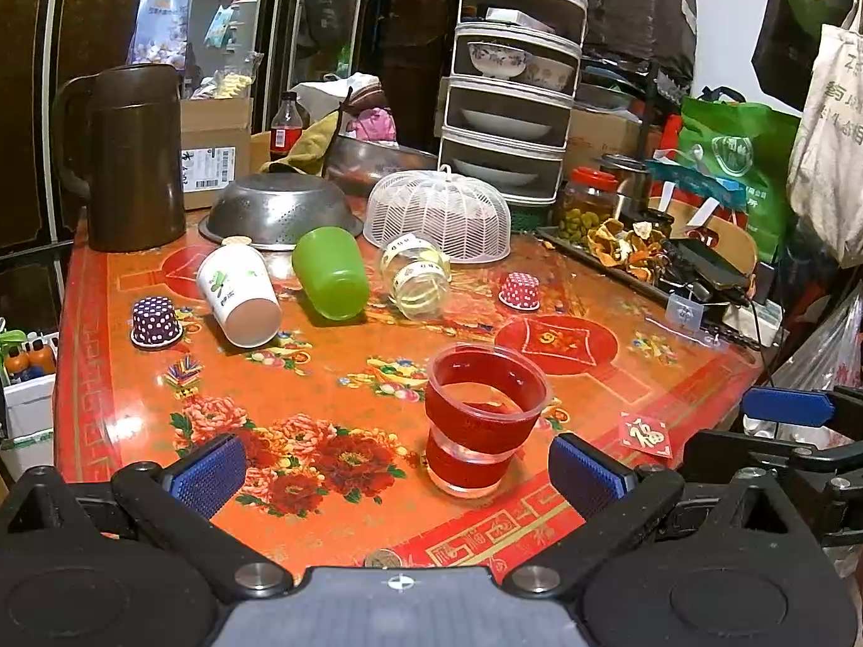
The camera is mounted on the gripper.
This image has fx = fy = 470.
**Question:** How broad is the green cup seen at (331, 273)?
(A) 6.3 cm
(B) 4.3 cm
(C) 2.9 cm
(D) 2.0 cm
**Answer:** (A)

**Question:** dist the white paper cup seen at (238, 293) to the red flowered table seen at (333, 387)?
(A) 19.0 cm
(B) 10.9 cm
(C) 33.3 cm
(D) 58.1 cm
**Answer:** (B)

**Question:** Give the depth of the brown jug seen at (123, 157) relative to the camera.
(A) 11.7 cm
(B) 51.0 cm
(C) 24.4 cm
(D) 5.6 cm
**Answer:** (B)

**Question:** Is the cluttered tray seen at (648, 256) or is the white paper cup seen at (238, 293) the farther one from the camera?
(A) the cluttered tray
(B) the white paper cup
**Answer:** (A)

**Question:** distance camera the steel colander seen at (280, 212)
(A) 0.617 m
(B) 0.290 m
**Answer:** (A)

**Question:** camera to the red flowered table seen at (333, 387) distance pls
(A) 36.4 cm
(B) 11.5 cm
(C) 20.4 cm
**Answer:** (A)

